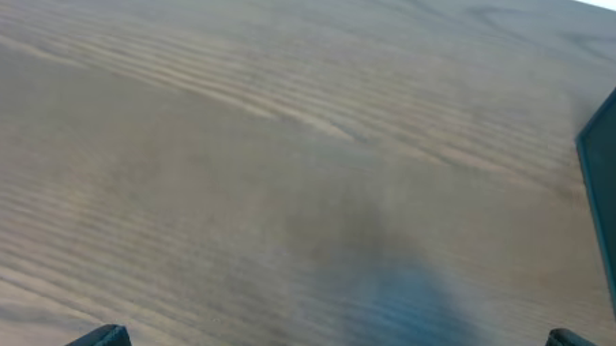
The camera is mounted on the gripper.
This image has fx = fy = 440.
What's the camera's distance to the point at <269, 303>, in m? 0.247
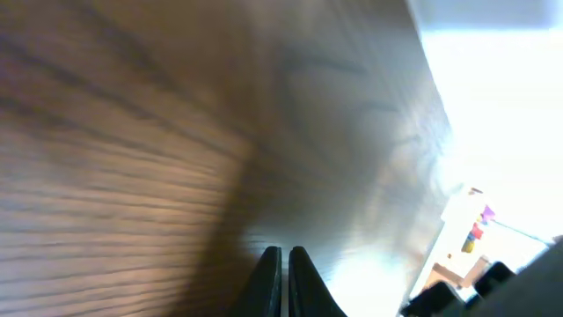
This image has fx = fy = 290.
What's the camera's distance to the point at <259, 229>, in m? 0.186
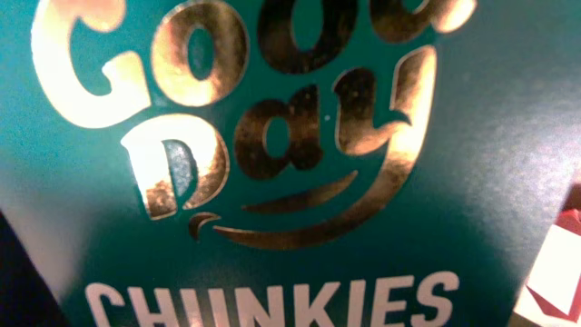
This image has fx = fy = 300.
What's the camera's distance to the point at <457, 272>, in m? 0.051
